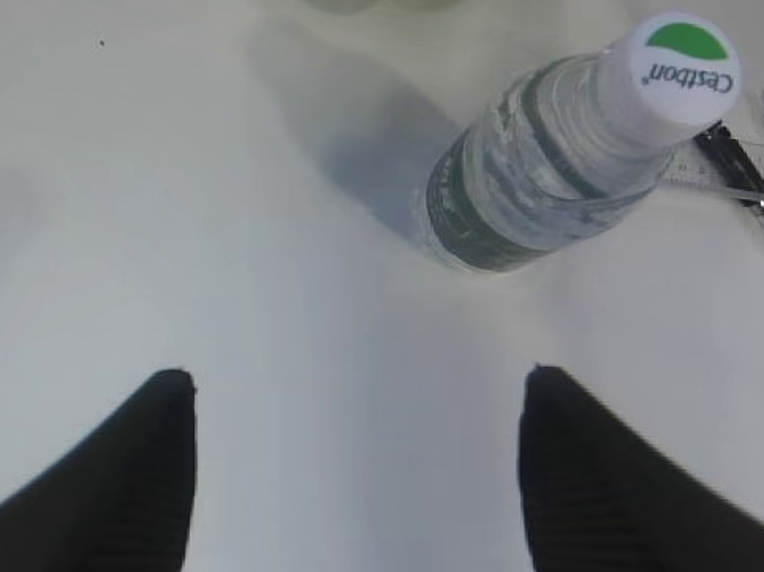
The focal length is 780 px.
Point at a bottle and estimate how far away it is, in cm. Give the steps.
Location: (574, 146)
Edge pixels: (519, 79), (638, 202)
Span in pixels = √((638 - 519)² + (202 - 79)²) = 171 px
True span ≈ 5.3 cm
Distance = focal length × true span / span in pixels = 780 × 5.3 / 171 = 24.2 cm
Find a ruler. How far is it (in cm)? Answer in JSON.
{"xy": [690, 173], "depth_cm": 38.3}
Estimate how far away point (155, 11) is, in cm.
36.6
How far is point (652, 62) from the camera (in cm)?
19.6
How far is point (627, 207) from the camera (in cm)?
24.8
